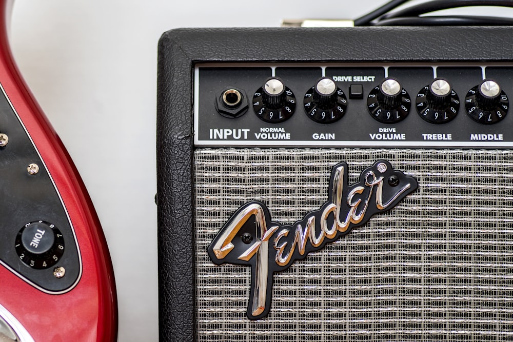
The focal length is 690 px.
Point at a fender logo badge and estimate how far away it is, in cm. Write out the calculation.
Pixel: (308, 231)
Edge pixels: (215, 263), (412, 177)
Apparent size = sqrt((412 - 215)^2 + (263 - 177)^2) = 215 px
Physical size: about 11.7 cm
Distance from the camera = focal length * physical size / apparent size = 690 * 11.7 / 215 = 37.5 cm
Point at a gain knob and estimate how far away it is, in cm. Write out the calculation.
Pixel: (325, 101)
Edge pixels: (322, 77), (327, 123)
Apparent size = sqrt((327 - 322)^2 + (123 - 77)^2) = 46 px
Physical size: about 2.6 cm
Distance from the camera = focal length * physical size / apparent size = 690 * 2.6 / 46 = 39.0 cm
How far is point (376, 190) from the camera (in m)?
0.379
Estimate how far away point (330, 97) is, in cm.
38.3
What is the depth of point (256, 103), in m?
0.389
